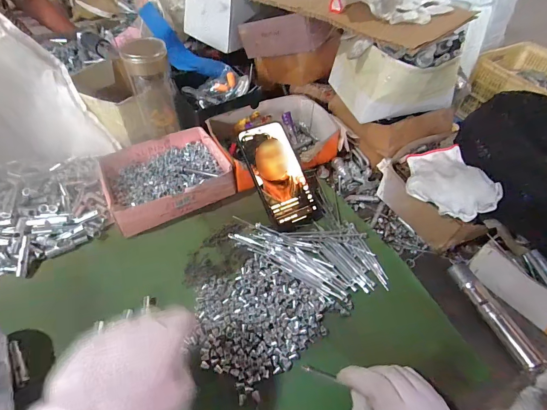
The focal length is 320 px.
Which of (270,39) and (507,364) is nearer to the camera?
(507,364)

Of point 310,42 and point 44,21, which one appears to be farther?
point 44,21

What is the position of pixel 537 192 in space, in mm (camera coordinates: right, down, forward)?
(336, -17, 414)

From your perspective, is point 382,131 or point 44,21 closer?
point 382,131

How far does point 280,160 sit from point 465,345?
1.045ft

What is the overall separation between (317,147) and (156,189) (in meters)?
0.252

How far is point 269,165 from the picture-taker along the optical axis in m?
0.469

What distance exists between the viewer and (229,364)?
341mm

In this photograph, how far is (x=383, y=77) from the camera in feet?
1.304

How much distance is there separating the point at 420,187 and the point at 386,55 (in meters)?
0.167

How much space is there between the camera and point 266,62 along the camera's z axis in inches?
23.39

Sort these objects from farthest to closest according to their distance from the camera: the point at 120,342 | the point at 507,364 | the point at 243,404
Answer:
the point at 507,364
the point at 243,404
the point at 120,342

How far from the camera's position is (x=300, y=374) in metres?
0.332

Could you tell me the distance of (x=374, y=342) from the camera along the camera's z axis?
14.46 inches

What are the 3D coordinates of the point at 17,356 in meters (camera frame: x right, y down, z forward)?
(-0.272, 0.160, 0.338)

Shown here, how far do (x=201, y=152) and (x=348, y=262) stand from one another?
29.5 cm

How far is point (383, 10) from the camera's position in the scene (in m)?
0.396

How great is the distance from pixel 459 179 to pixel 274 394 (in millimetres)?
318

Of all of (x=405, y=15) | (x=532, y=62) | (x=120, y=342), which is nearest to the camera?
(x=120, y=342)

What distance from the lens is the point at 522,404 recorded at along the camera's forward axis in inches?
19.25

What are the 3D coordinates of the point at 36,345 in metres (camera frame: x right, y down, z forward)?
(-0.264, 0.155, 0.354)

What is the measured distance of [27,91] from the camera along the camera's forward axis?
0.518 meters

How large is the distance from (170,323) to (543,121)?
1.528 ft
